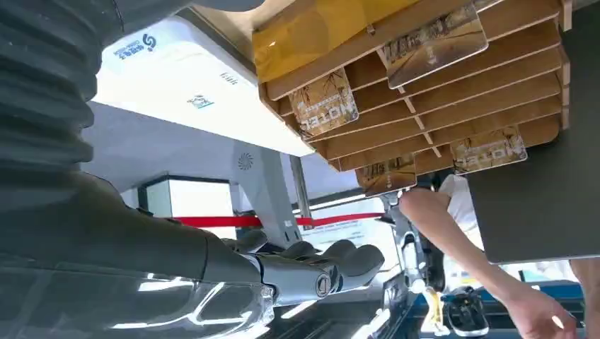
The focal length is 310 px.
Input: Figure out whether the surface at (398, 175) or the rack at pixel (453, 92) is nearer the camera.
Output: rack at pixel (453, 92)
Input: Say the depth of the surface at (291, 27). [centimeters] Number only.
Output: 24.7
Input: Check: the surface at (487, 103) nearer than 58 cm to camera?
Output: Yes
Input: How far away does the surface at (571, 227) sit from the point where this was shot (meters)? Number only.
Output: 0.245
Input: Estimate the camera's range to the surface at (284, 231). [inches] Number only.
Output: 58.0
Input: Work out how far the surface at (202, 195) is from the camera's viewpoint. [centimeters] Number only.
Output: 363.6
